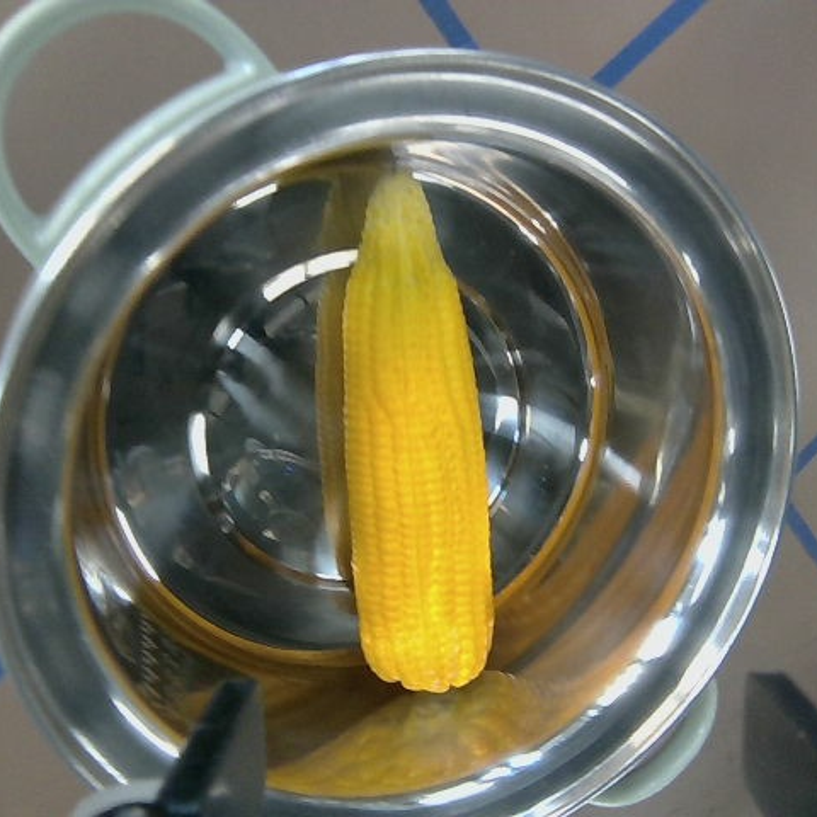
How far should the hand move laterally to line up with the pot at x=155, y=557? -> Left 10.8 centimetres
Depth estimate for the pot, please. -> 26.9 centimetres
